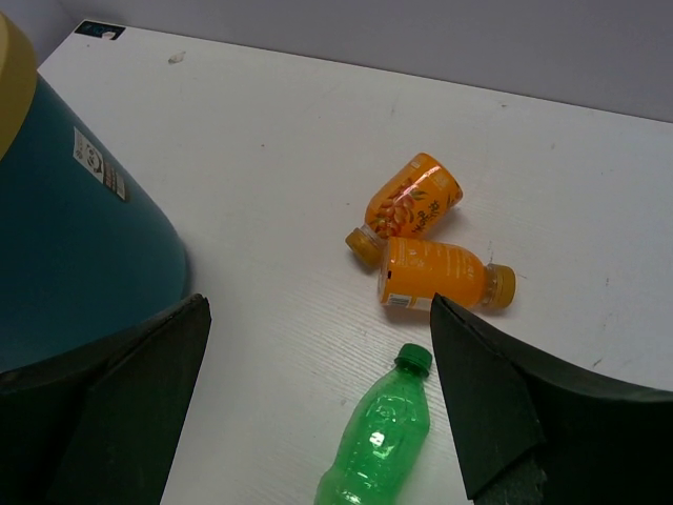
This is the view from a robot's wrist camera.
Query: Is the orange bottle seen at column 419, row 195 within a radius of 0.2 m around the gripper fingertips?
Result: no
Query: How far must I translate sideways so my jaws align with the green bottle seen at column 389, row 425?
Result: 0.048 m to the right
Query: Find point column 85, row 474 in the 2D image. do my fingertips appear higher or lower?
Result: higher
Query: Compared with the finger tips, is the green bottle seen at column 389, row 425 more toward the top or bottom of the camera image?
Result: bottom
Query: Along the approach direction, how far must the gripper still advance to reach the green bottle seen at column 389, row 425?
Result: about 0.021 m
